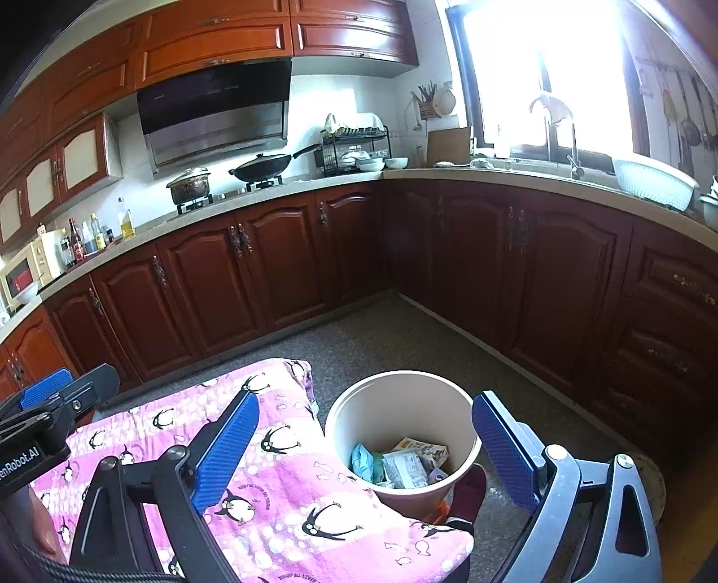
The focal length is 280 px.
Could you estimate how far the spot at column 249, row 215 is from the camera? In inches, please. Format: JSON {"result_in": 45.2}
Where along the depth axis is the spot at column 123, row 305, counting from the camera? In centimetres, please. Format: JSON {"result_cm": 97.0}
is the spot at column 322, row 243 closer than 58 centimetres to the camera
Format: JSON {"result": false}
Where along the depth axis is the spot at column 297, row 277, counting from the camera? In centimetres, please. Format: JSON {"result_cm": 140.5}
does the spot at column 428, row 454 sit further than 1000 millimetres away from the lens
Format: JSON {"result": false}
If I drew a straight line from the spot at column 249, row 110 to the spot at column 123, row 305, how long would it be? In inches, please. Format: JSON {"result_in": 51.1}
